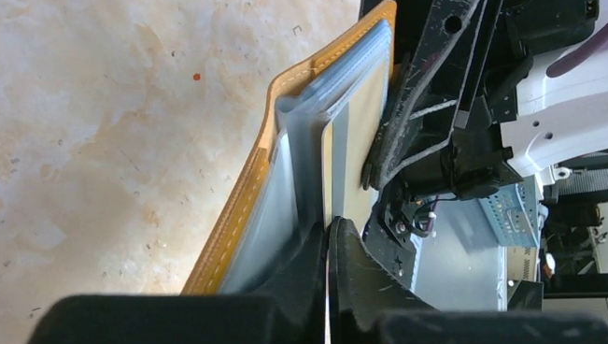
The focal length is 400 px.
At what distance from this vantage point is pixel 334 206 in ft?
0.454

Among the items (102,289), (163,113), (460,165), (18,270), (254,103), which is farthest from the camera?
(460,165)

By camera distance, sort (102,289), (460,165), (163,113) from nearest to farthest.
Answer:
(102,289) < (163,113) < (460,165)

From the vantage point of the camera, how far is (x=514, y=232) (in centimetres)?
85.4

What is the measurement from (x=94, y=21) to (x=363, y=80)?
7.23 inches

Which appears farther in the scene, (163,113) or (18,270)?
(163,113)

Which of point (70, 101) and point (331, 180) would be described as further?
point (70, 101)

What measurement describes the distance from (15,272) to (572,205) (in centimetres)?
569.3

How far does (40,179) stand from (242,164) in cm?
13.7

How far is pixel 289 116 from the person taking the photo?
0.358 feet

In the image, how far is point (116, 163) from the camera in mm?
235

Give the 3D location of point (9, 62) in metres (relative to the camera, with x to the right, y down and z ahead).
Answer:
(-0.140, -0.052, 0.203)

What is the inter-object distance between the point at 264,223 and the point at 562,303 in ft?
15.906

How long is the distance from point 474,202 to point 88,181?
2.518 ft

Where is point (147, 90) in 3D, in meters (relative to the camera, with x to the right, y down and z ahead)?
(-0.097, -0.051, 0.260)

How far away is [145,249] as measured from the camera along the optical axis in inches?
9.43

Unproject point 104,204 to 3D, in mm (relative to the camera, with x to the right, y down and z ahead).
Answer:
(-108, 17, 226)

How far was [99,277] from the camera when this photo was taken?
0.216 metres

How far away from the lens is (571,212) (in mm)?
4737

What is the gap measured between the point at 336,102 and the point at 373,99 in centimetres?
3.4

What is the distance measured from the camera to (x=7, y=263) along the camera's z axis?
0.187 m

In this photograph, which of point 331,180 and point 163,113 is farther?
point 163,113

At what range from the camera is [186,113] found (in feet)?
0.919
